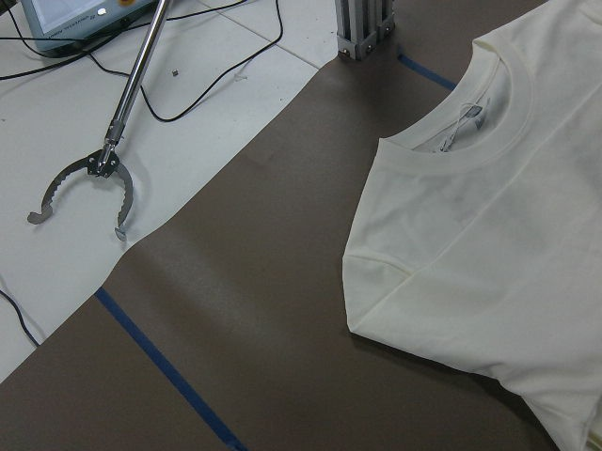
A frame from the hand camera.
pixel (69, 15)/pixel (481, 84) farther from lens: Pixel (69, 15)
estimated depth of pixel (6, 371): 0.517 m
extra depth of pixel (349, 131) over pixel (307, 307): 0.072 m
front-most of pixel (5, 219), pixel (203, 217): Pixel (203, 217)
